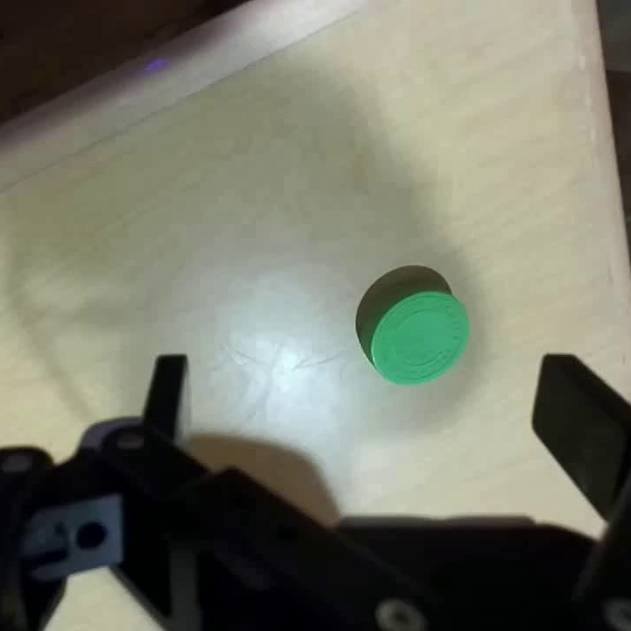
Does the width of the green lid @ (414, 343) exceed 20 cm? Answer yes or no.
no

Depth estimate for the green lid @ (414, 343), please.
I'd say 0.423 m.

